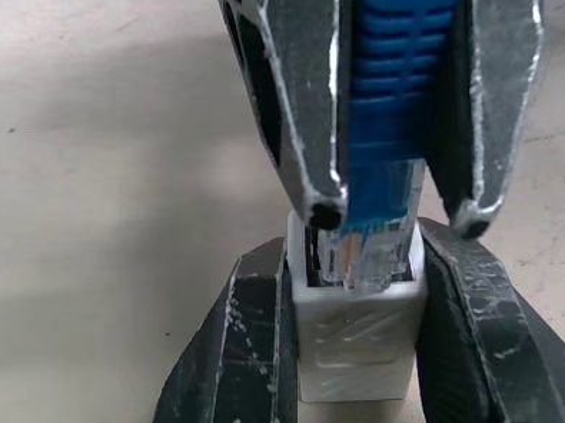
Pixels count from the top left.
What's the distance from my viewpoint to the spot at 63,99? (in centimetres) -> Approximately 16.2 centimetres.
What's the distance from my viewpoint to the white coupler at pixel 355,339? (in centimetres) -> Approximately 8.6 centimetres.
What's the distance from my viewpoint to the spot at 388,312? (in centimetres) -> Approximately 8.2 centimetres.
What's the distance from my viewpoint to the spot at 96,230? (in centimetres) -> Approximately 12.6 centimetres.
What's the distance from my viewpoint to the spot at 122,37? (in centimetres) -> Approximately 18.4 centimetres.
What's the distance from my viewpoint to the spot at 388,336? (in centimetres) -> Approximately 8.5 centimetres.
